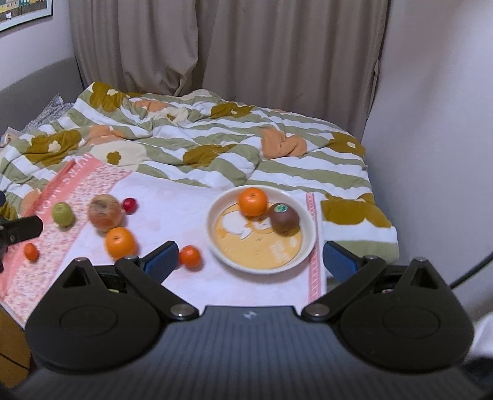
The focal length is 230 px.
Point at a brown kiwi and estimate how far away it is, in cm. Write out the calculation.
Pixel: (283, 218)
Edge pixels: (271, 224), (297, 212)
Size in the image = sqrt((297 - 271)^2 + (224 - 212)^2) = 29 px
Physical size ≈ 5.2 cm
Depth = focal length * physical size / size in the image = 230 * 5.2 / 29 = 41.2 cm
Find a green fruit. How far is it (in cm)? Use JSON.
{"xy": [63, 214], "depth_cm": 35.3}
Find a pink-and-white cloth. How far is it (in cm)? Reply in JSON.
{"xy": [173, 212], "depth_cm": 44.3}
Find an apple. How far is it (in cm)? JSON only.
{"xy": [104, 212], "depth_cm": 35.6}
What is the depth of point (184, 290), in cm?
32.6
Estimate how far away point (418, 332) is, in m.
0.037
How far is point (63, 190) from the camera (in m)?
0.445
